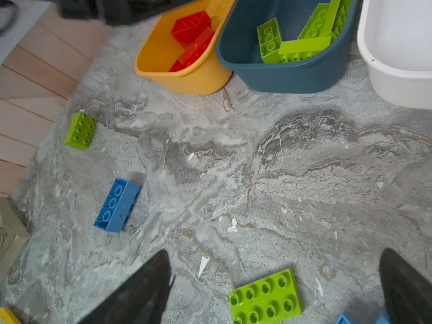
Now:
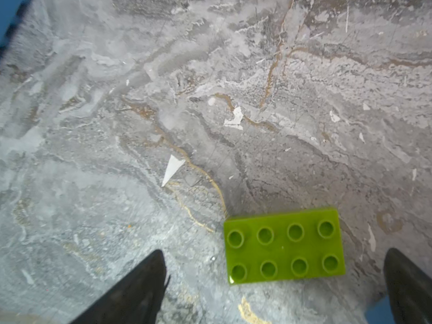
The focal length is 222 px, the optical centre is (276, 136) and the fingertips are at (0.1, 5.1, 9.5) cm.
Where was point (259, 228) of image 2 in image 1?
[246, 290]
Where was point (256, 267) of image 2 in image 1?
[246, 318]
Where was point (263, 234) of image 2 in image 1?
[248, 294]
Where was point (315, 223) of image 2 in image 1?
[275, 279]
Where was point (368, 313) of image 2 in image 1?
out of view
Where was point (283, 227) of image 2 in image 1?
[259, 287]
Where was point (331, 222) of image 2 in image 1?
[284, 277]
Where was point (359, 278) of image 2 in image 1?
[317, 320]
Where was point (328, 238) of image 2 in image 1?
[283, 288]
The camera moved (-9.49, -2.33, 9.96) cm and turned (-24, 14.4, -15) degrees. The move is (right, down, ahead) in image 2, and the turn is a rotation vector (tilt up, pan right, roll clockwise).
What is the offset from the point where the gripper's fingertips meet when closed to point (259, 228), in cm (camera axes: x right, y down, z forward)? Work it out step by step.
In image 1: (246, 290)
Lens distortion: small
With the camera's turn undone = (246, 290) rotated by (24, -14.4, 15) degrees = (171, 167)
Disparity in x = 171 − 259 = -88 px
Pixels from centre = 171 − 276 = -105 px
Depth = (focal length × move right − pixels from centre × move ahead) ÷ disparity = (222 × (-9.49) − (-105) × 9.96) ÷ (-88) = (-2106.78 − (-1045.8)) ÷ (-88) = -1060.98 ÷ (-88) = 12.1 cm
Right of the camera ≈ -0.9 cm
Down from the camera ≈ 4.6 cm
Offset = (right, down, depth) − fingertips = (-0.9, 4.6, 12.1) − (0.1, 5.1, 9.5) = (-1.0, -0.5, 2.6) cm
Is that point where the fingertips would close? no
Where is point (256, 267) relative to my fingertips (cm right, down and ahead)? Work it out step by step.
In image 1: (246, 318)
Lens distortion: small
With the camera's turn undone = (246, 318) rotated by (24, -14.4, 15) degrees = (168, 188)
Disparity in x = 168 − 256 = -88 px
Pixels from centre = 168 − 276 = -108 px
Depth = (focal length × move right − pixels from centre × move ahead) ÷ disparity = (222 × (-9.49) − (-108) × 9.96) ÷ (-88) = (-2106.78 − (-1075.68)) ÷ (-88) = -1031.1 ÷ (-88) = 11.7 cm
Right of the camera ≈ -1.0 cm
Down from the camera ≈ 6.5 cm
Offset = (right, down, depth) − fingertips = (-1.0, 6.5, 11.7) − (0.1, 5.1, 9.5) = (-1.1, 1.4, 2.2) cm
Is that point where the fingertips would close? no
